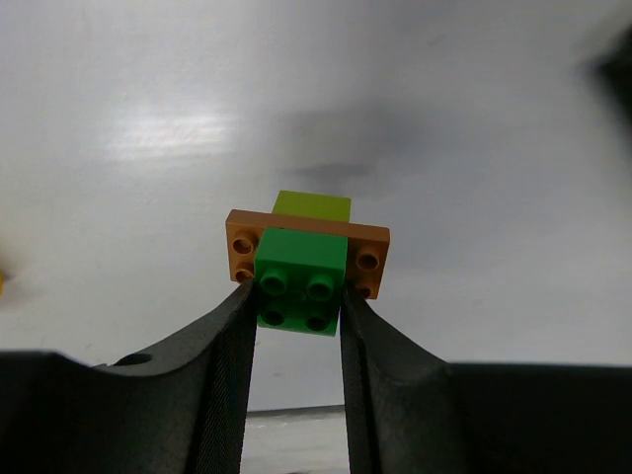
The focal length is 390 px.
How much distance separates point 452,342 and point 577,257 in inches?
4.34

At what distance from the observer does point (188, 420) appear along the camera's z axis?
0.206ft

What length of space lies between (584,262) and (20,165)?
366mm

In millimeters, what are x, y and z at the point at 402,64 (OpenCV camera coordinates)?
(45, -89, 196)

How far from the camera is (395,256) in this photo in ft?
0.85

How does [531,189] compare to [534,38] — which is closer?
[534,38]

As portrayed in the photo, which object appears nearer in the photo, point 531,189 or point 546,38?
point 546,38

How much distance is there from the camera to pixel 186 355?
0.08m

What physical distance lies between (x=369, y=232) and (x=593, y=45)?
0.17 metres

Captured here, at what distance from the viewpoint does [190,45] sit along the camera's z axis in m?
0.18

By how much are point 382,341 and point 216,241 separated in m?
0.17

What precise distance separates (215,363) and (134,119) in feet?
0.54

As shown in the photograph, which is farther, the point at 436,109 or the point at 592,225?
the point at 592,225

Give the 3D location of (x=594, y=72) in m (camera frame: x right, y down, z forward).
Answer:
(0.149, -0.089, 0.204)

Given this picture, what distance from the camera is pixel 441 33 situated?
18.9 cm

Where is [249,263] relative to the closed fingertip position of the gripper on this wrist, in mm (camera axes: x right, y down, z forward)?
(-20, -8, 4)

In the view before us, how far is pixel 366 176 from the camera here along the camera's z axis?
0.23 metres

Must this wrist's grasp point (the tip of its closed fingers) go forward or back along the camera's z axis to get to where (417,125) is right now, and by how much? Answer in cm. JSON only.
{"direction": "forward", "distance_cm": 6.4}

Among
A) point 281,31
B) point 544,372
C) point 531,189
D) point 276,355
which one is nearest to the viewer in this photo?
point 544,372

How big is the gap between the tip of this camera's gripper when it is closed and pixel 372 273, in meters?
0.03

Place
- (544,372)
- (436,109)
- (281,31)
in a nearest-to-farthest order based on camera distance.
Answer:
(544,372), (281,31), (436,109)

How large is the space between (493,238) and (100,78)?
249 mm

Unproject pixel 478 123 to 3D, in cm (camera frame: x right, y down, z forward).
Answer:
(9.2, -6.5, 21.6)

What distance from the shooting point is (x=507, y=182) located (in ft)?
0.78

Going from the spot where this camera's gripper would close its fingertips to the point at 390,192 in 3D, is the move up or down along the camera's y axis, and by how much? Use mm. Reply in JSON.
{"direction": "up", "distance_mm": 46}

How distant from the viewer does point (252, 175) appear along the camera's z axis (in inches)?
8.66

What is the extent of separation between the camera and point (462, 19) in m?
0.19
